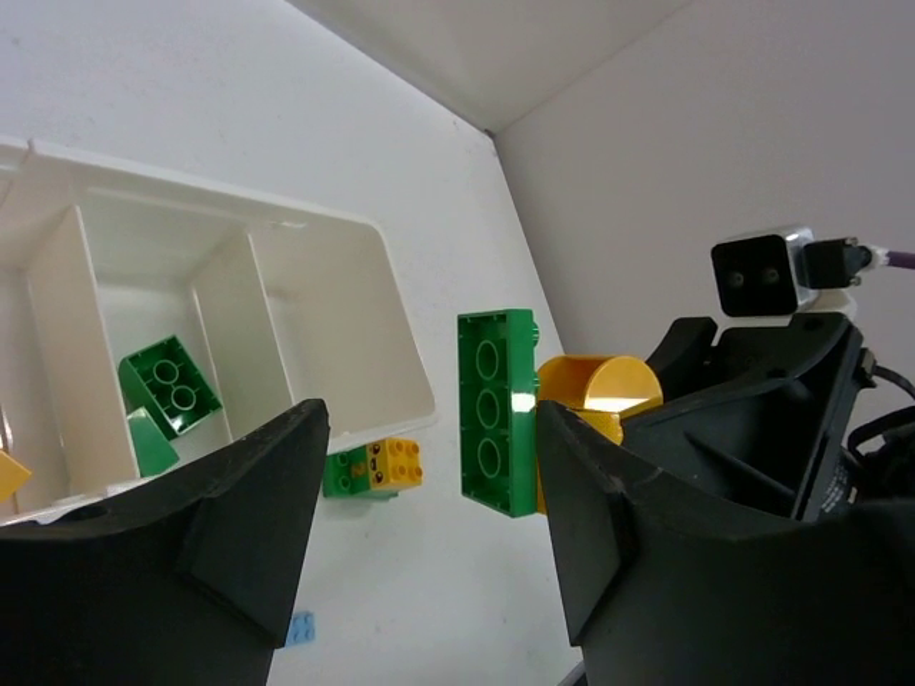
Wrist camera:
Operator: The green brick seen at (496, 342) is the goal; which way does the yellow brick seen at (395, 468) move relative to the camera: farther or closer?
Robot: closer
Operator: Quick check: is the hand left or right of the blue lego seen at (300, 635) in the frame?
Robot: right
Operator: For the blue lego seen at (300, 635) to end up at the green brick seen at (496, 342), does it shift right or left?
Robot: right
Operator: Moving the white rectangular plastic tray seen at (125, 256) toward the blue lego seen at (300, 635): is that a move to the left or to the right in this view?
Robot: right
